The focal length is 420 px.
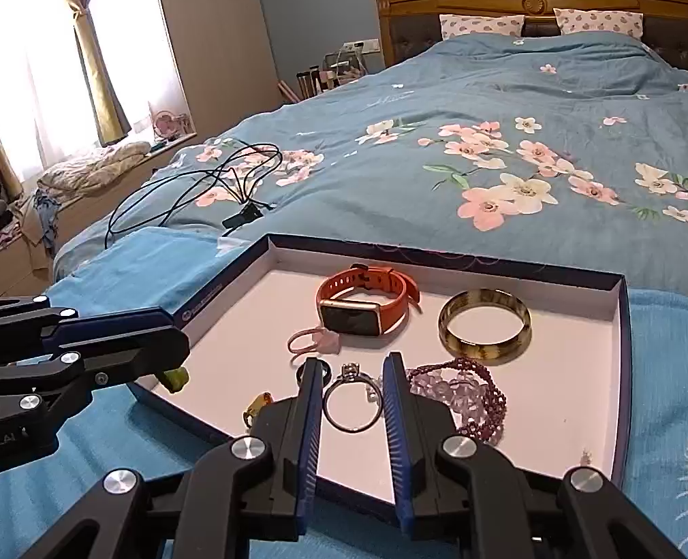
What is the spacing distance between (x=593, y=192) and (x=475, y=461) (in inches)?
23.68

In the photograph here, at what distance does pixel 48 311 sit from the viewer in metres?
0.157

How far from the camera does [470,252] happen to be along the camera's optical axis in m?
0.468

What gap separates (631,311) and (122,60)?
276.6 cm

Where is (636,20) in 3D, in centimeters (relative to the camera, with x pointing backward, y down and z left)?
(-125.2, -114.9, -130.6)

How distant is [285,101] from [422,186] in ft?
8.593

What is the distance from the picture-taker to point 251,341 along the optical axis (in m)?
0.303

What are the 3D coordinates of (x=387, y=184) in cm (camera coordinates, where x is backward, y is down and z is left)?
(-58.6, -13.6, -6.2)

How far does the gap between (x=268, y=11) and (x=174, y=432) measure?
3021 mm

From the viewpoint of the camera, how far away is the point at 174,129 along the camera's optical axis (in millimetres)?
2347

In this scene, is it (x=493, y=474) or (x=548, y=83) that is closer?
(x=493, y=474)

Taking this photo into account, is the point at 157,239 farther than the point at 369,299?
Yes

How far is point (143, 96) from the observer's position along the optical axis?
2.285 meters

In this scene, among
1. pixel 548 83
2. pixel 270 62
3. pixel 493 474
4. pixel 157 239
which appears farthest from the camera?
pixel 270 62

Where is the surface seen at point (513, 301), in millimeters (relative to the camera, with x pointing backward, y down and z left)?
(-270, 16, -116)

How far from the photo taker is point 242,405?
0.252 meters

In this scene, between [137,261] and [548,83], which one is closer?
[137,261]

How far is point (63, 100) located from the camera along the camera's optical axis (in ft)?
6.249

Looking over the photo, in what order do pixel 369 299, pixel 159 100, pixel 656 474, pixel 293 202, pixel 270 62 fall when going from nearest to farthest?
1. pixel 656 474
2. pixel 369 299
3. pixel 293 202
4. pixel 159 100
5. pixel 270 62

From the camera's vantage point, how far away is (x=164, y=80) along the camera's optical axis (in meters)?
2.214

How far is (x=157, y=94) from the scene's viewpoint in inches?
90.98

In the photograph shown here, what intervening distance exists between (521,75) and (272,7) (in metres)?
2.070

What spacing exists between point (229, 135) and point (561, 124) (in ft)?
3.127
